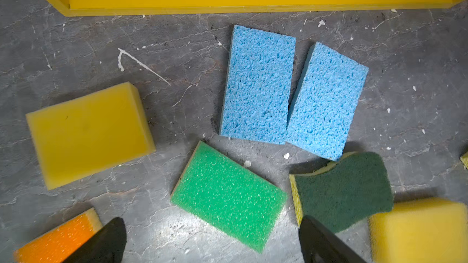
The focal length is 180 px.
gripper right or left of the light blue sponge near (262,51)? left
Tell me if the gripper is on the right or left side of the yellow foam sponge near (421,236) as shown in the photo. left
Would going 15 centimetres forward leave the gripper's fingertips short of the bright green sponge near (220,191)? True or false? false
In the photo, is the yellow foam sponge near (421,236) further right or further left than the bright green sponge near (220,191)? right
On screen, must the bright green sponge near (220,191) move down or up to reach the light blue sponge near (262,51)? up
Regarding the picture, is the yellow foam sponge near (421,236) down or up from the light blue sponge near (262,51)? down
